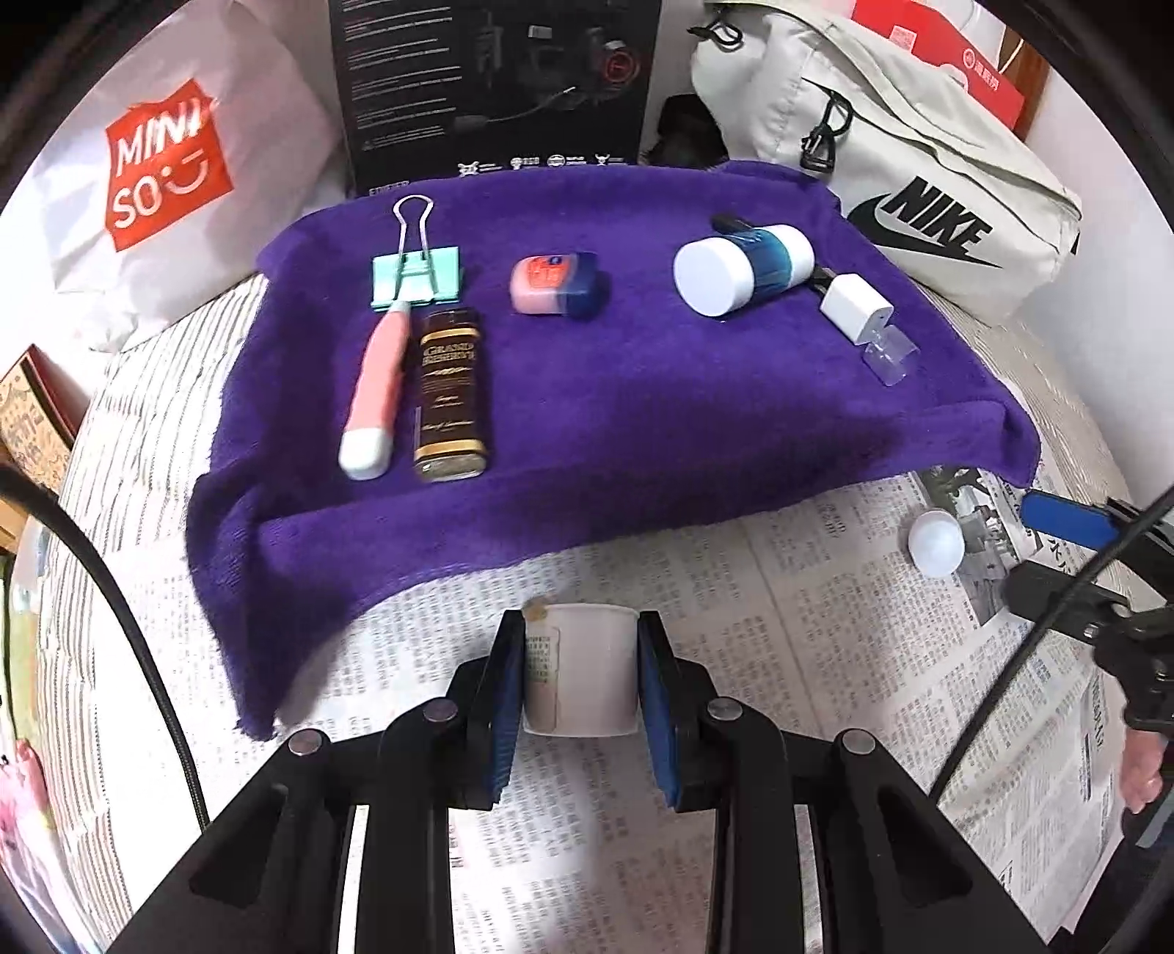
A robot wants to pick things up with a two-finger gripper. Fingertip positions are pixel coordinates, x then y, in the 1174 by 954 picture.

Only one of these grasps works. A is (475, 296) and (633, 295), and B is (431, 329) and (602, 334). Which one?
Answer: A

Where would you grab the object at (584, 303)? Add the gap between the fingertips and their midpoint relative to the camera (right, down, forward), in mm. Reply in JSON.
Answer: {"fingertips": [[489, 329], [616, 268]], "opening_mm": 74, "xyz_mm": [-10, -95, 181]}

